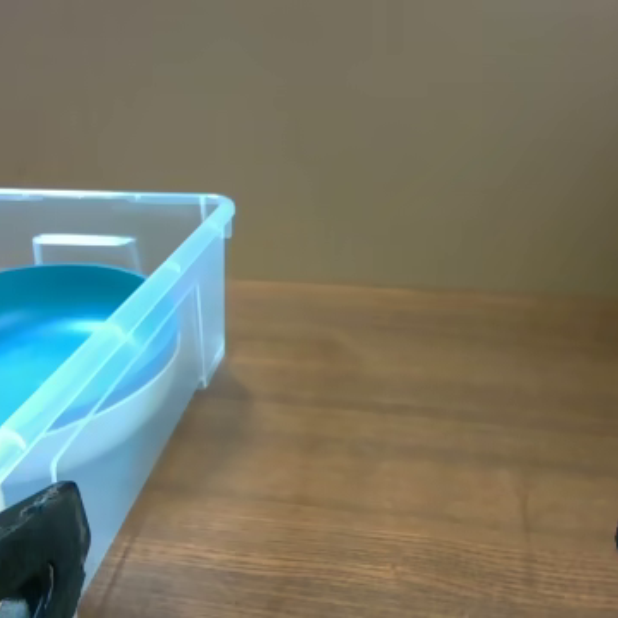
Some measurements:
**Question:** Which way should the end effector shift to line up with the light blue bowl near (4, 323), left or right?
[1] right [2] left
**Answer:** 2

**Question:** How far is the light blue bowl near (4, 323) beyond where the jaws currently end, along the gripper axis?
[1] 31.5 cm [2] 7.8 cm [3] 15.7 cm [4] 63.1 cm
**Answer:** 1

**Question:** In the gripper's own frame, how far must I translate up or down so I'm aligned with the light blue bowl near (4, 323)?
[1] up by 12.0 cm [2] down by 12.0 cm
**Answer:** 2

